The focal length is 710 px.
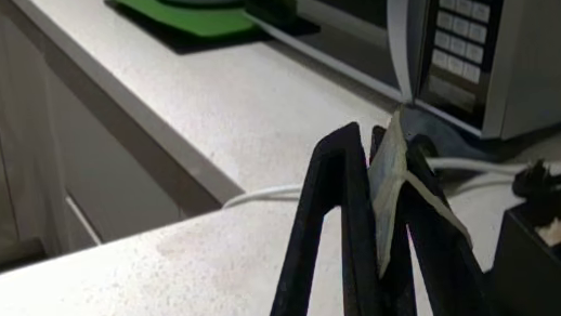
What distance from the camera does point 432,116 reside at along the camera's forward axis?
0.723m

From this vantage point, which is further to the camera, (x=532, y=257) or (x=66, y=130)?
(x=66, y=130)

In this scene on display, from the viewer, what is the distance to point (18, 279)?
0.535 metres

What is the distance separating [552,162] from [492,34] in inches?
6.17

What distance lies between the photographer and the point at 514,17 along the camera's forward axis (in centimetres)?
64.1

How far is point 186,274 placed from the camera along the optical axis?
0.543 meters

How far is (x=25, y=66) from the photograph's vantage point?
147.0 centimetres

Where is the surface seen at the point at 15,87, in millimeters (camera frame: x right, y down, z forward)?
(-589, -157, 1611)

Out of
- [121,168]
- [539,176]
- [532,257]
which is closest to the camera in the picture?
[532,257]

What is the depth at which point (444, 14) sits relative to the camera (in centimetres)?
68.7

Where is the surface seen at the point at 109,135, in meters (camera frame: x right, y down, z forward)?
(-0.253, -0.032, 1.072)

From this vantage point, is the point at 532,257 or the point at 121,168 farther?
the point at 121,168

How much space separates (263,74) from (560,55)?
0.374m

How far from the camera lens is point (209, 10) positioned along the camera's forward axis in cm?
112.7

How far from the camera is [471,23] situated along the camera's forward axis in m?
0.661

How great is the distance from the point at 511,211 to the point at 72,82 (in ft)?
2.976

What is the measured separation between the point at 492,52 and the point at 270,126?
0.255 meters

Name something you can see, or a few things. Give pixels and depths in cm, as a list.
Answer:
- tea bag (387,192): 11.1 cm
